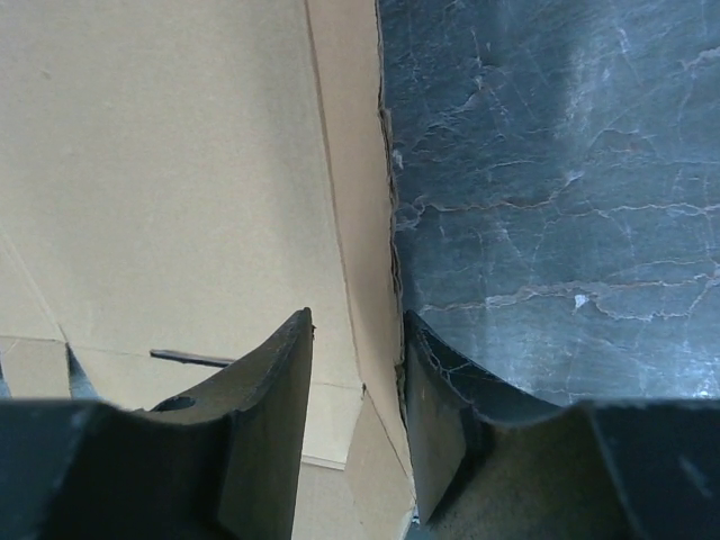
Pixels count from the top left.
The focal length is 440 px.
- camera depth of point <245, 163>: 16 centimetres.
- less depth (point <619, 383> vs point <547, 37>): Point <547, 37>.
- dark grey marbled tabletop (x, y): <540, 168>
